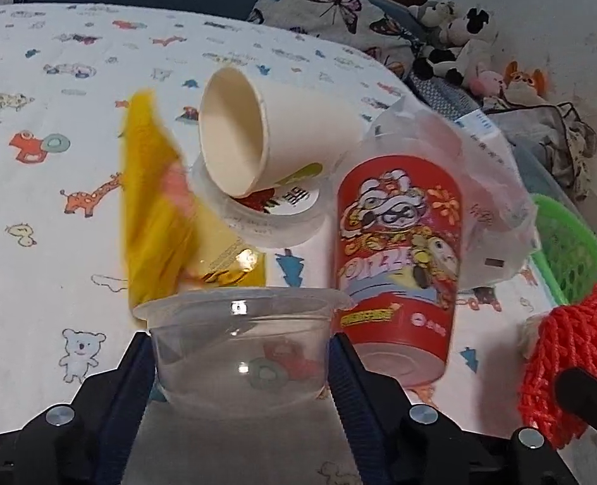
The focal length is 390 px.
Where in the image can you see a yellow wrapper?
(157,211)

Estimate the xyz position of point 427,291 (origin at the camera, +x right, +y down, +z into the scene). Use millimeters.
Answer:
(56, 21, 162)

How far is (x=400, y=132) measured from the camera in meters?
0.21

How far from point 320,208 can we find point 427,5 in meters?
1.47

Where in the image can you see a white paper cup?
(265,135)

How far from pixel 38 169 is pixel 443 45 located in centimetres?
150.5

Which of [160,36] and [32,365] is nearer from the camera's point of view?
[32,365]

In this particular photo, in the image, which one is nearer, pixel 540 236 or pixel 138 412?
pixel 138 412

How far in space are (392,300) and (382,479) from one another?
0.10m

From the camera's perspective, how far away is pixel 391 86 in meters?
0.55

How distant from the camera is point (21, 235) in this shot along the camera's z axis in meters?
0.17

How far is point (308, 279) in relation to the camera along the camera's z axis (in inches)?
8.87

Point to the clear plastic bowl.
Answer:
(243, 351)

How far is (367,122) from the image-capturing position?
1.361 feet

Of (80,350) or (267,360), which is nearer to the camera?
(267,360)

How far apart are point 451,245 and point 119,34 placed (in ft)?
1.40

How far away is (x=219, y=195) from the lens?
224mm

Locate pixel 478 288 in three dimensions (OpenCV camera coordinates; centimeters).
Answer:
(14.4, 3.6, 28.5)

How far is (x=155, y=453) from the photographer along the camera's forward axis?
13.1 cm

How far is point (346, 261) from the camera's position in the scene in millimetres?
190
